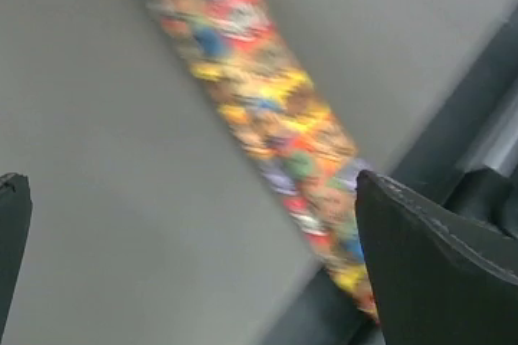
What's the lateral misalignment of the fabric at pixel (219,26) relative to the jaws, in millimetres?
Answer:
right 16 millimetres
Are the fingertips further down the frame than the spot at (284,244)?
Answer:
nope
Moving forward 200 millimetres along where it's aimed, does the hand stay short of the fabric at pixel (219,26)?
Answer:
nope
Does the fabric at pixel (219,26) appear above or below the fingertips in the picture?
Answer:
above
